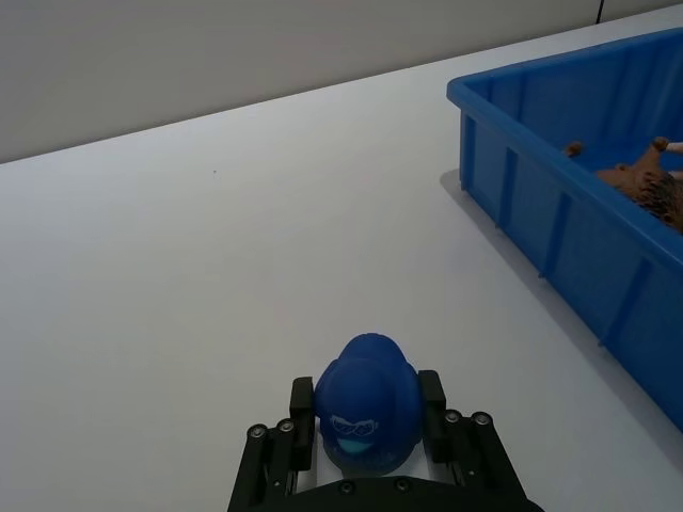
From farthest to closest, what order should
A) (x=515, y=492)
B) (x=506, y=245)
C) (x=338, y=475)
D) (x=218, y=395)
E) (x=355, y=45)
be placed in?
1. (x=355, y=45)
2. (x=506, y=245)
3. (x=218, y=395)
4. (x=338, y=475)
5. (x=515, y=492)

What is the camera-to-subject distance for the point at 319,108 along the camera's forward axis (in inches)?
16.30

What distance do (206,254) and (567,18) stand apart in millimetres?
525

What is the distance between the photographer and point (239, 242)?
0.266m

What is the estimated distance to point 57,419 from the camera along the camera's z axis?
0.191m

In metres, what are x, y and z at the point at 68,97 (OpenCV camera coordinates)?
(-0.266, -0.147, 0.404)

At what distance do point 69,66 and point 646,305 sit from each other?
1.568 feet

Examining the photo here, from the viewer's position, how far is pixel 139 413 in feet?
0.624

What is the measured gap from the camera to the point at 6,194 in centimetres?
33.7

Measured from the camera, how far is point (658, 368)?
15.7 cm

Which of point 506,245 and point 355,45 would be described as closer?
point 506,245

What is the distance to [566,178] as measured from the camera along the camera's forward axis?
0.169m

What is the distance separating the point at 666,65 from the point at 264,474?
1.092 feet

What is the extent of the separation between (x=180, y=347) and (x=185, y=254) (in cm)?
6.9

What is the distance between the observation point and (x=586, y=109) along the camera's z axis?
0.899ft

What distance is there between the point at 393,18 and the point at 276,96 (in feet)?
0.497

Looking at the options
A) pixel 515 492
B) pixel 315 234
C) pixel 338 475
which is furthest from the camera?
pixel 315 234

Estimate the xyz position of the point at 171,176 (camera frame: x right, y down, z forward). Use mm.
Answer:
(-139, -59, 338)

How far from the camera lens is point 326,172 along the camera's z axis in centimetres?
32.5

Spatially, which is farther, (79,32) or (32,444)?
(79,32)

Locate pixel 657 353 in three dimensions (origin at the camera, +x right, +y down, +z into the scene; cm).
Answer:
(11.6, 3.9, 15.4)

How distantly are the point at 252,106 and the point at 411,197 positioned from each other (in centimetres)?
22.9

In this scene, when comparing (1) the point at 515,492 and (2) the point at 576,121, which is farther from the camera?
(2) the point at 576,121
